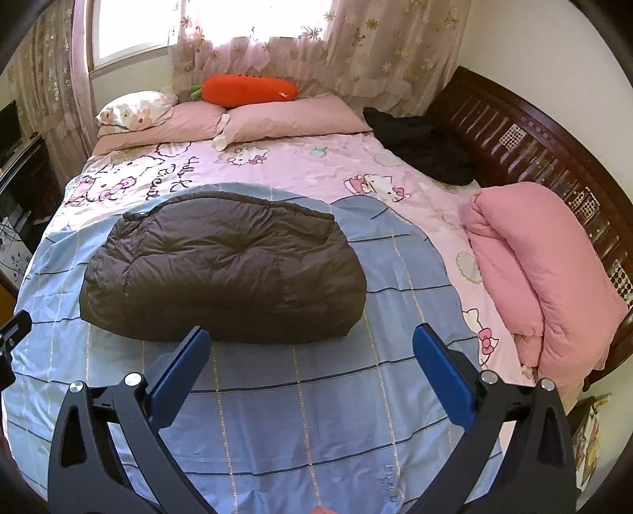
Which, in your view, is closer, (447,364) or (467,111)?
(447,364)

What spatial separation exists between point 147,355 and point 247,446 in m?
0.252

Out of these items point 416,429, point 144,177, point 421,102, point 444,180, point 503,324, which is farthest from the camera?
point 421,102

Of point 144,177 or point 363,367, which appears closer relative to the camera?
point 363,367

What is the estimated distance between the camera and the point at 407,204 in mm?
749

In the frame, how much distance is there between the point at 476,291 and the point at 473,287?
0.015 meters

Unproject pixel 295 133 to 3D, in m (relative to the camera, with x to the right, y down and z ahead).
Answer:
(-0.073, -0.519, 0.920)

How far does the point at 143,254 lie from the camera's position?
1.238ft

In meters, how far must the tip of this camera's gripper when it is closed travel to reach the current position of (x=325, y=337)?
0.319

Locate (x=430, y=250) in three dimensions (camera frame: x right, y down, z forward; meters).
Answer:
(0.324, -0.022, 0.622)

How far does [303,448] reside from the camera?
1.049 feet

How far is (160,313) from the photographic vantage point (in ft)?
1.126

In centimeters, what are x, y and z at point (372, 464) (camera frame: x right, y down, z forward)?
(10.5, 36.3, 30.5)

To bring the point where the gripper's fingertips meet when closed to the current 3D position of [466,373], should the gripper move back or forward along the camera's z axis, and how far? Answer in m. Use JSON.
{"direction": "back", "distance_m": 0.062}

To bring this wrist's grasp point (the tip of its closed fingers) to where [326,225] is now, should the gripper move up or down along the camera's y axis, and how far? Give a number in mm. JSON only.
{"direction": "up", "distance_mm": 106}

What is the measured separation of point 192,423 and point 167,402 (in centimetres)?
37.7

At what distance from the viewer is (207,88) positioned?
0.882 m

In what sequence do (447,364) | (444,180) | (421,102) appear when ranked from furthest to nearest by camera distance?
(421,102) → (444,180) → (447,364)

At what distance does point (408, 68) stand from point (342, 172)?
3.057 ft

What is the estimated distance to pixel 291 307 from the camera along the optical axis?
392 millimetres

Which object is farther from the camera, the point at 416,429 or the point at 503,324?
the point at 503,324

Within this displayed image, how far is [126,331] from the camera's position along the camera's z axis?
344mm

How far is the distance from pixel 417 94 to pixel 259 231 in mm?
1384

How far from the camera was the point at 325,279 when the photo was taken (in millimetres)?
425

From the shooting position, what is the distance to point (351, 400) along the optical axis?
0.381 meters

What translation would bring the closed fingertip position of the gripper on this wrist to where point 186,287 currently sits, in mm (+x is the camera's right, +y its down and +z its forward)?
(-199, 9, 215)

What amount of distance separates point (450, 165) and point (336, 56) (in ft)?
2.675
